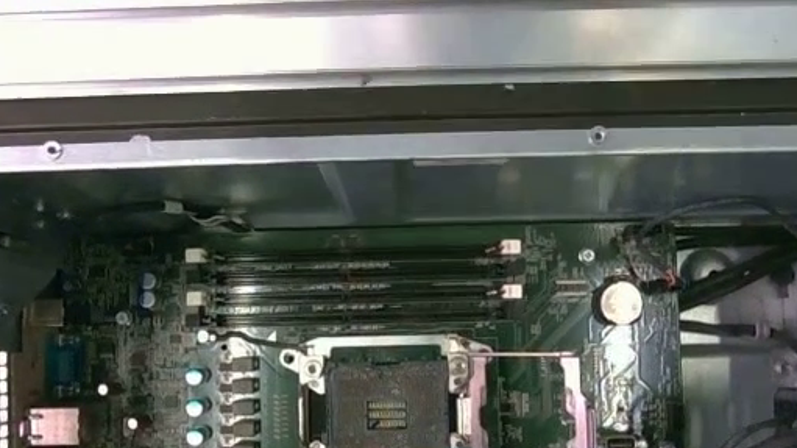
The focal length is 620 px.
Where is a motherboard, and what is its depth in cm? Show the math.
Location: (226, 367)
Opposite edges: (27, 414), (680, 414)
Apparent span = 680 − 27 = 653 px
True span ≈ 30.1 cm
Distance = focal length × true span ÷ apparent span = 620 × 30.1 ÷ 653 = 28.6 cm
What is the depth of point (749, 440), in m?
0.31
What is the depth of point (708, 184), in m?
0.23
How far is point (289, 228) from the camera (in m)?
0.30
